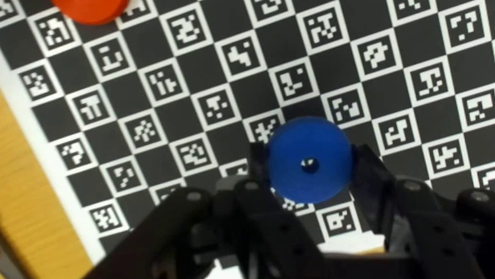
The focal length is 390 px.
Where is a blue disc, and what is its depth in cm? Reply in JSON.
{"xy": [308, 163], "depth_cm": 16.7}
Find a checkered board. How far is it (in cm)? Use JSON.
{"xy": [385, 27], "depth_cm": 17.6}
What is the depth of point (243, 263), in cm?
11.8
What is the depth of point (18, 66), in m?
0.190
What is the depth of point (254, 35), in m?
0.180
